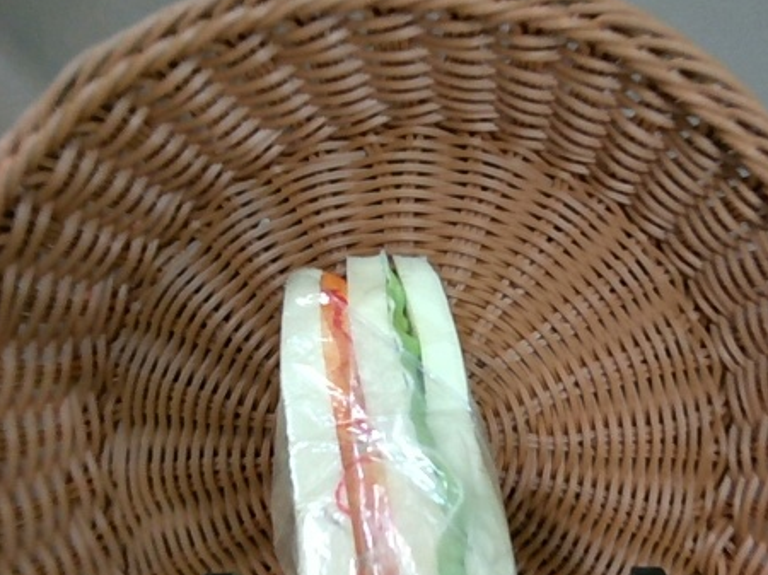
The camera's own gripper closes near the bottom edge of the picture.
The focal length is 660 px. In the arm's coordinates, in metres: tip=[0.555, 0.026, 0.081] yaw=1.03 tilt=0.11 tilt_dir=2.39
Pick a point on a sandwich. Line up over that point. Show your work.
Sandwich: pixel (398, 516)
Spot straight below the gripper: (430, 549)
Gap right in the picture ≈ -0.007 m
Gap up in the picture ≈ 0.011 m
Picture right, in the arm's axes = (cos(yaw), sin(yaw)) = (cos(1.03), sin(1.03)) = (0.515, 0.857)
Picture up, in the arm's axes = (-sin(yaw), cos(yaw)) = (-0.857, 0.515)
Move = gap right × picture right + gap up × picture up = -0.007 × (0.515, 0.857) + 0.011 × (-0.857, 0.515) = (-0.013, 0.000) m
New position = tip + move = (0.555, 0.026) + (-0.013, 0.000) = (0.542, 0.026) m
Distance to move = √((-0.013)² + 0.000²) = 0.013 m
Lined up before the move (within 0.02 m)? 0.013 < 0.02, so yes
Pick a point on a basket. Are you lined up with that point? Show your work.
Basket: pixel (697, 258)
Spot straight below the gripper: (430, 549)
Gap right in the picture ≈ 0.089 m
Gap up in the picture ≈ 0.075 m
Picture right, in the arm's axes = (cos(yaw), sin(yaw)) = (cos(1.03), sin(1.03)) = (0.515, 0.857)
Picture up, in the arm's axes = (-sin(yaw), cos(yaw)) = (-0.857, 0.515)
Move = gap right × picture right + gap up × picture up = 0.089 × (0.515, 0.857) + 0.075 × (-0.857, 0.515) = (-0.018, 0.115) m
New position = tip + move = (0.555, 0.026) + (-0.018, 0.115) = (0.537, 0.141) m
Distance to move = √((-0.018)² + 0.115²) = 0.116 m
Lined up (within 0.02 m)? 0.116 ≥ 0.02, so no
